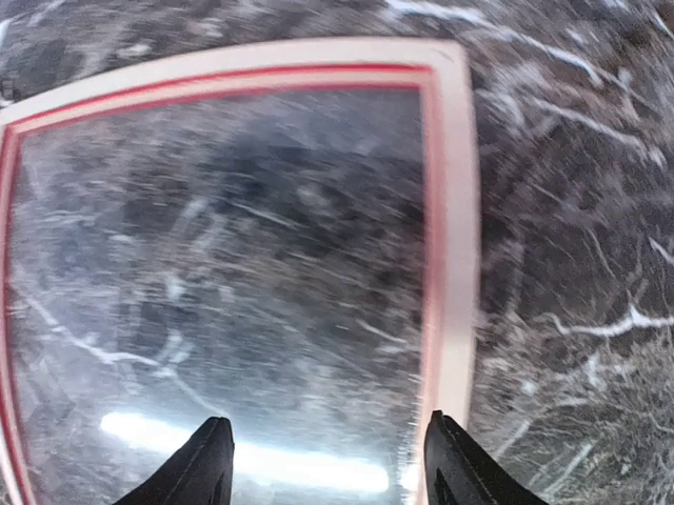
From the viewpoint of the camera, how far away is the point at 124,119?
193 mm

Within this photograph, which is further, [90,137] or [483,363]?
[90,137]

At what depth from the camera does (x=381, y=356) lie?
170 mm

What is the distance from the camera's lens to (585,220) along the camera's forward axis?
0.161 meters

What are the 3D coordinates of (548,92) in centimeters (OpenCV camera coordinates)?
(12.6, -9.2, 16.6)

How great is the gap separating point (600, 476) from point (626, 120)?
0.730ft

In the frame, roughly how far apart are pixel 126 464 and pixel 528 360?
0.252m

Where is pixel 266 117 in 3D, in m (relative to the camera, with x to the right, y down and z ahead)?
(-0.032, -0.073, 0.182)

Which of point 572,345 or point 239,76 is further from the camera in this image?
point 239,76

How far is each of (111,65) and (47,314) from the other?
0.583 ft

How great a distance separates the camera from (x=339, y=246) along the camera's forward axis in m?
0.175

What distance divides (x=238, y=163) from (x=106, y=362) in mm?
146

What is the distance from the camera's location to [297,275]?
176 millimetres

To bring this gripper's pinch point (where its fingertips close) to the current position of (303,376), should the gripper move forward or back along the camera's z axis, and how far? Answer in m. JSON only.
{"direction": "forward", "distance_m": 0.081}

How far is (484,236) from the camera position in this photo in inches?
6.60

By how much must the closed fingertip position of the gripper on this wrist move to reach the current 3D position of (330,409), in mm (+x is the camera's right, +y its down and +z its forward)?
(1, 28, 78)

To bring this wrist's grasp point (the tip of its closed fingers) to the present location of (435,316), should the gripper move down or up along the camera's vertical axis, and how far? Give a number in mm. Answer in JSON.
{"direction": "up", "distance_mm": 21}

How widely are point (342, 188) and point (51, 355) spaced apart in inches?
8.88

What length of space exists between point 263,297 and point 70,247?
0.139m

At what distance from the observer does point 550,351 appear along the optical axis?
16.1 cm

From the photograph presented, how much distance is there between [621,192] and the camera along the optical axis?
0.520ft

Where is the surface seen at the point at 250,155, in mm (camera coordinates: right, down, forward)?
(-41, -51, 182)

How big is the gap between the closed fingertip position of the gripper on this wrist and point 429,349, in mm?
90

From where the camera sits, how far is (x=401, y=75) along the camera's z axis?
0.570ft

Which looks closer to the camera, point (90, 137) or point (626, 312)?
point (626, 312)
